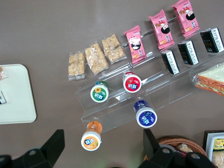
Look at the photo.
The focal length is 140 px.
Q: Operator question: how far should I jog the arm left/right and up/down to center on the red-lidded bottle @ [132, 83]? (in cm) Use signs: + is right and up.
A: (6.4, 2.4)
Q: Along the gripper's pointing direction, would the green gum @ [99, 93] lie beyond a 15 centimetres advance?
A: yes
Q: What's the along-axis gap between the gripper tips and the red-lidded bottle @ [132, 83]? (in cm)
A: 25.6
Q: You're trying to reach the green gum @ [99, 93]. Move left or right?
A: left
